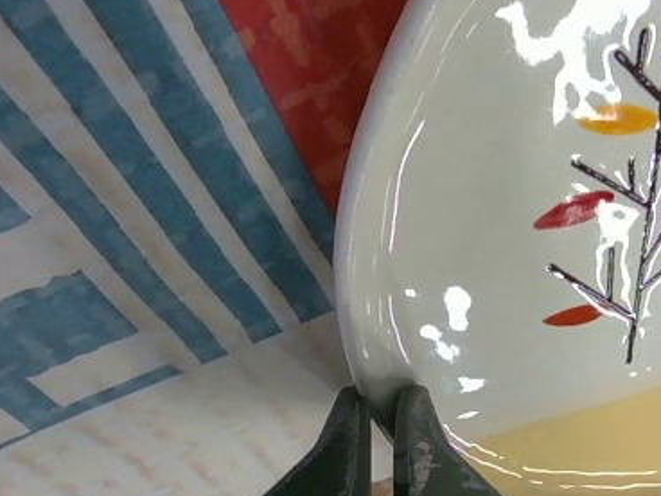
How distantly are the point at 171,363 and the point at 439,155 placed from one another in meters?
0.07

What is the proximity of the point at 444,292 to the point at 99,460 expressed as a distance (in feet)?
0.27

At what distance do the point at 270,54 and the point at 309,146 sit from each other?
17 millimetres

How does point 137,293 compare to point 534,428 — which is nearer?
point 137,293

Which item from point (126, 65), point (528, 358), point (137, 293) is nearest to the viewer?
point (126, 65)

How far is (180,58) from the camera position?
102 mm

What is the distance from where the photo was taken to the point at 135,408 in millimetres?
145

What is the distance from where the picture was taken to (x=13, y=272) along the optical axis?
0.12 metres

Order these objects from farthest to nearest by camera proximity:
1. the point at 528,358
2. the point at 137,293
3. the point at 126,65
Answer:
the point at 528,358 → the point at 137,293 → the point at 126,65

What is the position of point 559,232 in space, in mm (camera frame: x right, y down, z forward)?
(43, -3, 128)

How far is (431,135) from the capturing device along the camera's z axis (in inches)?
4.37

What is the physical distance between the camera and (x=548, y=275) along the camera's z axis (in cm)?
13.5

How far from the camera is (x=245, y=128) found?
0.11 metres

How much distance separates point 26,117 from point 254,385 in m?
0.07

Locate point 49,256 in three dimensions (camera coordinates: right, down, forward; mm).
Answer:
(-46, 2, 119)

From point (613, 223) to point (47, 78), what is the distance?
0.10 metres

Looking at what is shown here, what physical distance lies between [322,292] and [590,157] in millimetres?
55

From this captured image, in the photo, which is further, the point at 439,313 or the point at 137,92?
the point at 439,313

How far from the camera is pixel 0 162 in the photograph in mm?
107

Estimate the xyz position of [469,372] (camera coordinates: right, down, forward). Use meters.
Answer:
(0.030, 0.027, 0.149)

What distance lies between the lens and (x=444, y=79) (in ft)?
0.35

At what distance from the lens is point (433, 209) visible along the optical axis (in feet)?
0.39
